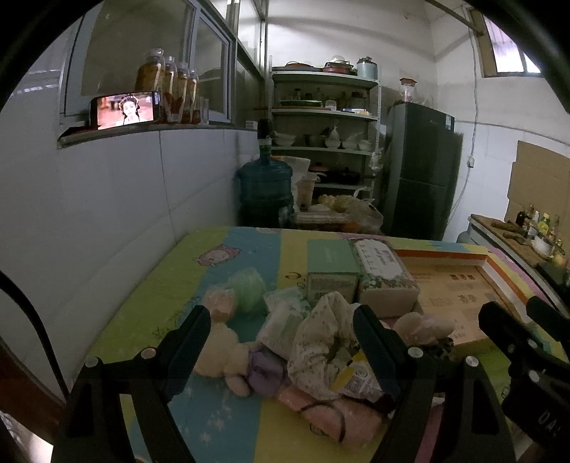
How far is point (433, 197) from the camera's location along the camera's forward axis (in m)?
1.711

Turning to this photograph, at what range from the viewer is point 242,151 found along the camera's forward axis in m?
1.061

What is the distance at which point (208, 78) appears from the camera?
0.718m

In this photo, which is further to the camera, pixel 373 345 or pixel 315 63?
pixel 315 63

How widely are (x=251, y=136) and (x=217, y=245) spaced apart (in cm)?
105.4

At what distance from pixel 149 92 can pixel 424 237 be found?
2.390m

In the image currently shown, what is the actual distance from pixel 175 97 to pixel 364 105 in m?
2.059

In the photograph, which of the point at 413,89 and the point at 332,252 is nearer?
the point at 332,252

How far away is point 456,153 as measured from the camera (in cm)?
147.9

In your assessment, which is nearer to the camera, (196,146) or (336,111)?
(196,146)

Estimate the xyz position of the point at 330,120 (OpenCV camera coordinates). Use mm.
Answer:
(468, -1257, 1844)

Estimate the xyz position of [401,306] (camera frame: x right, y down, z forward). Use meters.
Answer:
(0.158, 0.077, 0.255)

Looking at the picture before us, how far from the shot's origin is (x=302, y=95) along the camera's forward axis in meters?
1.805

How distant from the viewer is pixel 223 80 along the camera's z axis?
0.896 meters

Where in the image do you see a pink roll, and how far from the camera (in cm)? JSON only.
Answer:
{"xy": [335, 413], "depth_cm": 14.4}

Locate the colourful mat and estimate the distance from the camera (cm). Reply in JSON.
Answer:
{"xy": [228, 424], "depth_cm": 15.0}

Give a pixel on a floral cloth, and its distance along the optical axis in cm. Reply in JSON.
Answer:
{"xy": [321, 331], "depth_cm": 18.3}

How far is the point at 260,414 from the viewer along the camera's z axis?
6.41 inches

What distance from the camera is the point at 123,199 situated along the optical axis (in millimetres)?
298

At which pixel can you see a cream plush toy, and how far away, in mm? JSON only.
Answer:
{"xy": [223, 351], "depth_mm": 191}

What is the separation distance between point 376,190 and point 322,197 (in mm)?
833
